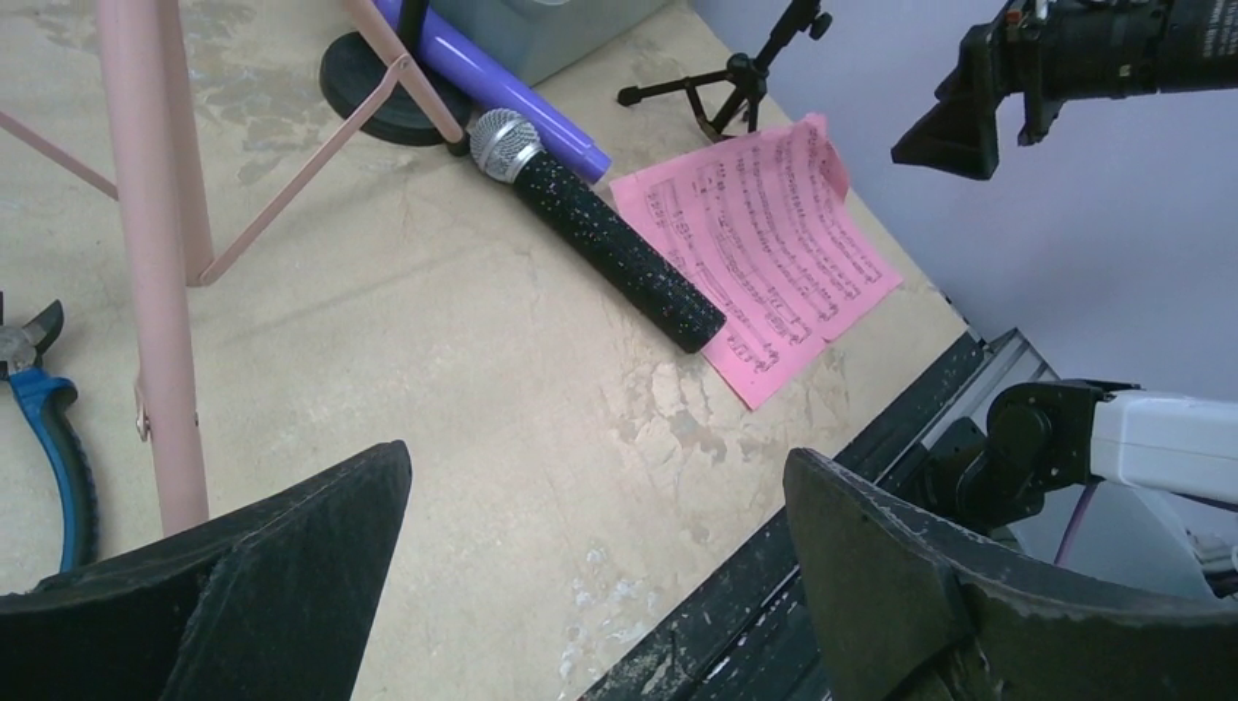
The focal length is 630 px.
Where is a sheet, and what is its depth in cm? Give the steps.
Location: (736, 211)
Edge pixels: (713, 146), (814, 358)
Span in pixels = √((814 - 713)² + (358 - 146)²) = 235 px
Actual span ≈ 20.3 cm
Depth = focal length · actual span / span in pixels = 630 · 20.3 / 235 = 54.4 cm
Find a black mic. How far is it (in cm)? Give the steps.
Location: (513, 159)
Edge pixels: (479, 119), (705, 342)
Span in pixels = √((705 - 479)² + (342 - 119)²) = 317 px
Actual span ≈ 22.9 cm
Depth = focal length · actual span / span in pixels = 630 · 22.9 / 317 = 45.5 cm
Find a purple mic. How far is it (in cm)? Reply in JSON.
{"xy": [448, 51], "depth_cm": 46.3}
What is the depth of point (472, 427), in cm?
37.7
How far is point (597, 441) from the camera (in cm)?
41.0
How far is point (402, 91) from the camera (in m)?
0.46
